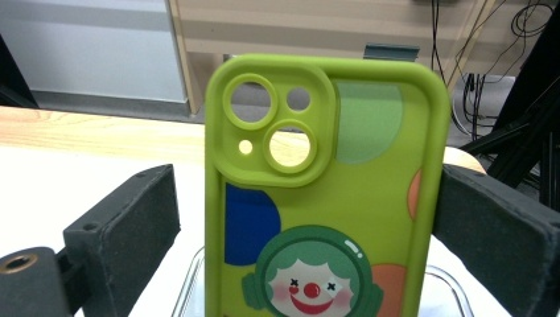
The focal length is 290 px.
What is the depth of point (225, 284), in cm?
9.2
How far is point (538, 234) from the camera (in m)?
0.063
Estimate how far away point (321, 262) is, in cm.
8.8
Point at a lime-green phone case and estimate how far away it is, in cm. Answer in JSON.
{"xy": [324, 198], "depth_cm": 8.6}
